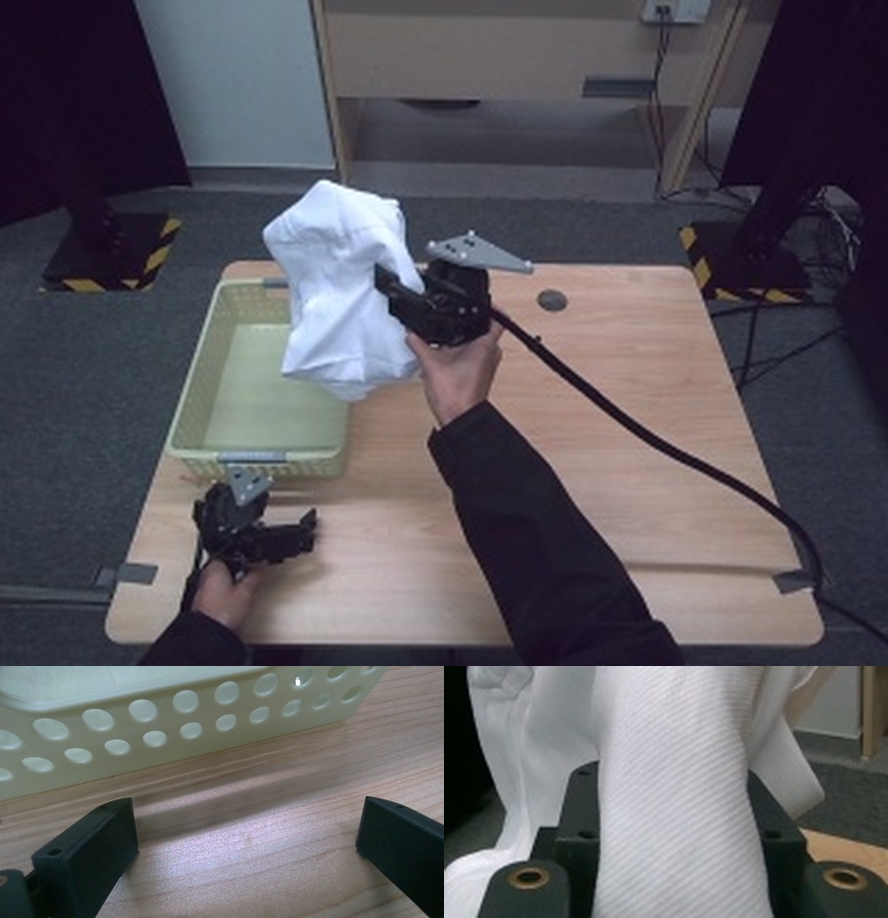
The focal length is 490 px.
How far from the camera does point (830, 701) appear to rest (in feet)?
5.09

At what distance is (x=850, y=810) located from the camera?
142.1 centimetres

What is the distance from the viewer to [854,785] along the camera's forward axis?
150.1 centimetres

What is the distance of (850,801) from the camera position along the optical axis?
1.45 metres

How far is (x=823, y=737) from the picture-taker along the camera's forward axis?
1.64 metres

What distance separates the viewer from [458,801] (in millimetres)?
1380

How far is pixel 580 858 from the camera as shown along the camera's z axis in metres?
0.08
